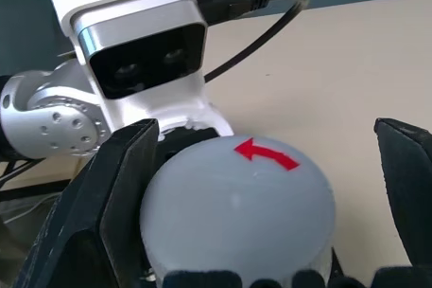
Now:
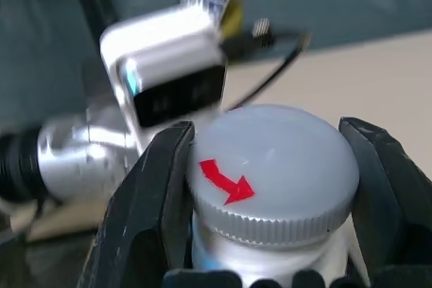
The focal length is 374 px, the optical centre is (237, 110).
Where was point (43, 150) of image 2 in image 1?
[5, 106]
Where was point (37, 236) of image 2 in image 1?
[10, 186]
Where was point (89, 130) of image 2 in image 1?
[55, 87]
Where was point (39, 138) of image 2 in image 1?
[2, 93]
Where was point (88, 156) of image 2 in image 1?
[55, 114]
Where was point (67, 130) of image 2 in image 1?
[32, 86]
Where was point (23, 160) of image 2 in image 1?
out of view
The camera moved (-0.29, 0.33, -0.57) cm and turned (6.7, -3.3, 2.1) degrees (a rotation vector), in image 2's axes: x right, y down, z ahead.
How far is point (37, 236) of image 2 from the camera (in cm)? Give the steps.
In image 1: (10, 186)
Lens distortion: small
Corrected for the turn = (10, 186) rotated by (-6.7, 3.3, -2.1) degrees = (36, 238)
Shift in y = 238 - 236 = 2 px, too small to triangulate
Depth ~ 103.8 cm
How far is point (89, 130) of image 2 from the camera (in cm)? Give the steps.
In image 1: (55, 87)
Lens distortion: small
Corrected for the turn = (55, 87) rotated by (-6.7, 3.3, -2.1) degrees = (81, 137)
Shift in x = 81 - 89 = -8 px, too small to triangulate
Depth ~ 24.8 cm
